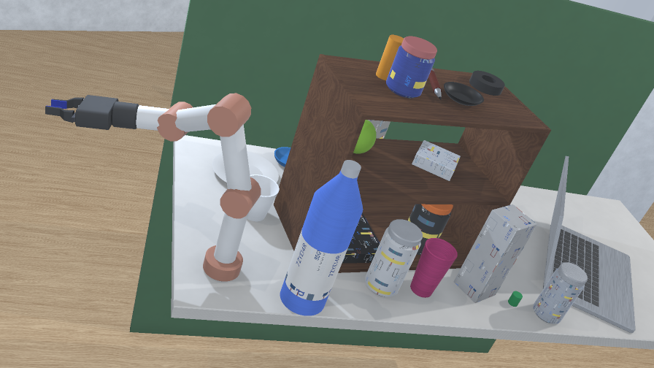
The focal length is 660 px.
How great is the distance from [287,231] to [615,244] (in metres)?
0.93

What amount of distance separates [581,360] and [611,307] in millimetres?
1324

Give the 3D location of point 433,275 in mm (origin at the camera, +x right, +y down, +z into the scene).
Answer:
(211, 182, 1319)

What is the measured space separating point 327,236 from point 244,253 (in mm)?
260

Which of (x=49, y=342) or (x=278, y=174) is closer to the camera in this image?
(x=278, y=174)

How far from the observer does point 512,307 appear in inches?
55.86

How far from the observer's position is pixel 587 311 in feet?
4.85

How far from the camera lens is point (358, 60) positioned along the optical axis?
130.3cm

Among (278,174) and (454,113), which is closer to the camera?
(454,113)

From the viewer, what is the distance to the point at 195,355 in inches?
84.99

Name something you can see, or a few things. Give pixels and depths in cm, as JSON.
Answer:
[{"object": "cylinder", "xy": [388, 56], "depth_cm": 123.6}, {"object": "jar", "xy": [393, 258], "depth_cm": 126.6}, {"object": "box", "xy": [494, 253], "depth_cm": 133.4}]

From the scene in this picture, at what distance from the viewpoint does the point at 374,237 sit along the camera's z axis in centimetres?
141.9

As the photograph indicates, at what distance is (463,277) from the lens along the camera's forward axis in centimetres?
140.6

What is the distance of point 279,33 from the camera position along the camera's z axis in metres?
1.63

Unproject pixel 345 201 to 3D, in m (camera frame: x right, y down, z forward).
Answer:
(0.031, 0.028, 1.093)

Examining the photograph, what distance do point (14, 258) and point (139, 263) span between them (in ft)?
1.36

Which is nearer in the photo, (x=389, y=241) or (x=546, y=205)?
(x=389, y=241)

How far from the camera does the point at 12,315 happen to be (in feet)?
6.82
